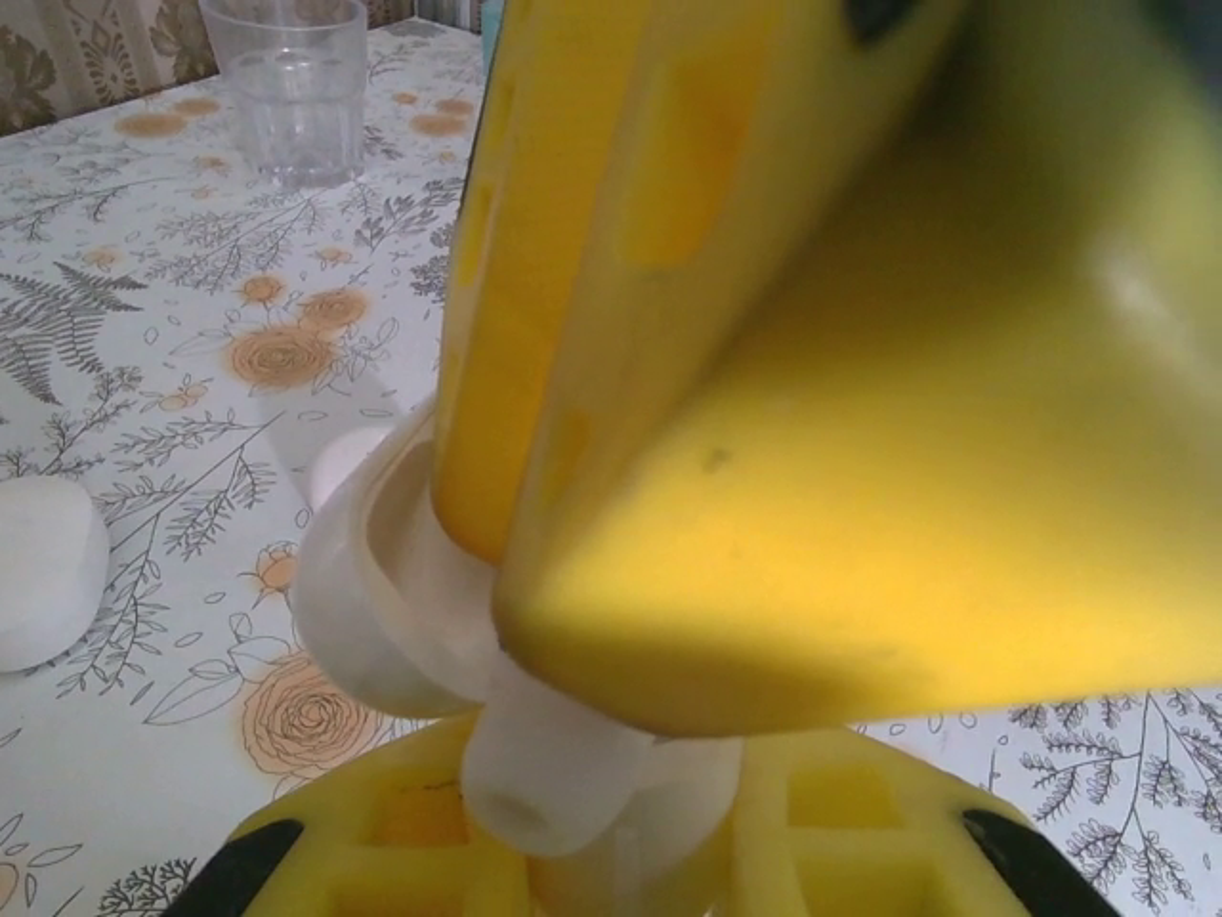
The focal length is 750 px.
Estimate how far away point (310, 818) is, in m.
0.060
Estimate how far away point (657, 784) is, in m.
0.055
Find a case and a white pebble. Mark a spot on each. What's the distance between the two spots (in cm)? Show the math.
Case: pixel (373, 593), depth ~ 5.1 cm
White pebble: pixel (39, 564), depth ~ 20.8 cm
Gap across the image ~ 14.8 cm
Depth gap = 20.8 - 5.1 = 15.7 cm
Total distance = sqrt(gap across the image**2 + depth gap**2) = sqrt(14.8**2 + 15.7**2) = 21.6 cm
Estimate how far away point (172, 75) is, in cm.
53.4
